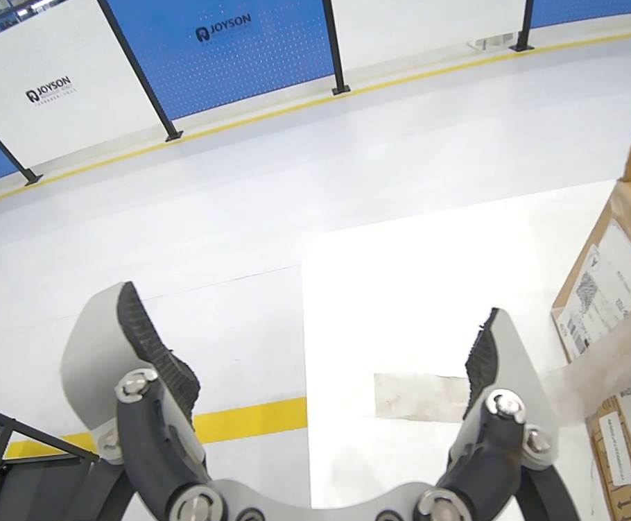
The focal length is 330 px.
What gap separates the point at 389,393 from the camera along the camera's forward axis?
1.074 feet

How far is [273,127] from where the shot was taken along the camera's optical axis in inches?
100.66

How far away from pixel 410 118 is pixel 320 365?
221.8cm

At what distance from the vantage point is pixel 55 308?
1667 millimetres

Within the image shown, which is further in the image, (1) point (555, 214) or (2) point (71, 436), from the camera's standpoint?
(2) point (71, 436)

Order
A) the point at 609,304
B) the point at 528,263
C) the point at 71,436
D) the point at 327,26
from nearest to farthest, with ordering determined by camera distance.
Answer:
the point at 609,304, the point at 528,263, the point at 71,436, the point at 327,26

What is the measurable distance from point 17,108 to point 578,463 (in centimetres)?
376.0

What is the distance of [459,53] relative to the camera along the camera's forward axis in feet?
8.873

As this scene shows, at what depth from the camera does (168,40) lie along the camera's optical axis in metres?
2.434

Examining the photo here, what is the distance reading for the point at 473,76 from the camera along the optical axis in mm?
2478

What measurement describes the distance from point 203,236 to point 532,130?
1.912m

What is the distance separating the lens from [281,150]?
90.34 inches

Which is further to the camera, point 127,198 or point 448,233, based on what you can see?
point 127,198

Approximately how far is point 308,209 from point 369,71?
5.338 feet

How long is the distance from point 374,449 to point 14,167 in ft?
12.841

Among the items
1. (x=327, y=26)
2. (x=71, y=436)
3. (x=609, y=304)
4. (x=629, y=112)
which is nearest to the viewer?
(x=609, y=304)

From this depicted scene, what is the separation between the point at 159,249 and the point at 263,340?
92.0 cm

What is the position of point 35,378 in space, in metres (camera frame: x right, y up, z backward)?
(-1.241, -0.512, -1.366)

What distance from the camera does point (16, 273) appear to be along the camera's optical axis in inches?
77.47

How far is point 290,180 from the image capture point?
200.7 cm

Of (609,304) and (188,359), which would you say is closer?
(609,304)

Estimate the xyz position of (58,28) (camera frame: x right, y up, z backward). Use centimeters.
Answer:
(-177.2, 160.5, -229.5)

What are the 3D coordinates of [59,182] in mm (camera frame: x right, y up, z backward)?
(-2137, 660, -2767)
